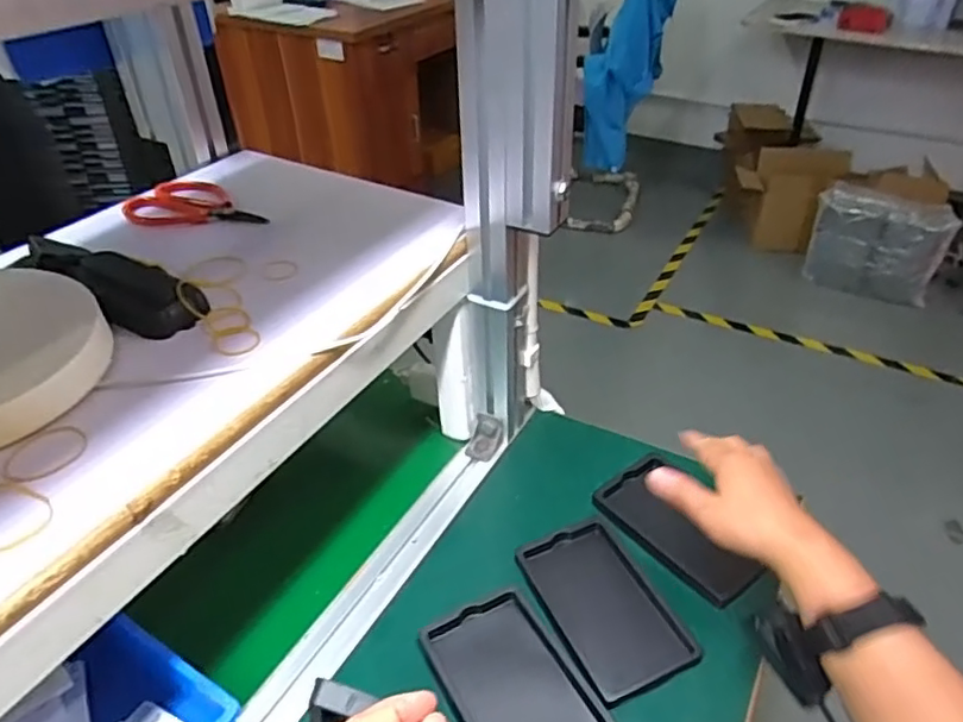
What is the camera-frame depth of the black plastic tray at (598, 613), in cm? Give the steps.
Edge pixels: (557, 533), (660, 684)
Real span across the line of sight ≈ 15.5 cm
Span in pixels = √((660 - 557)² + (684 - 533)²) = 183 px
Focal length ≈ 690 px
Distance from the camera = focal length × real span / span in pixels = 690 × 15.5 / 183 = 58.4 cm
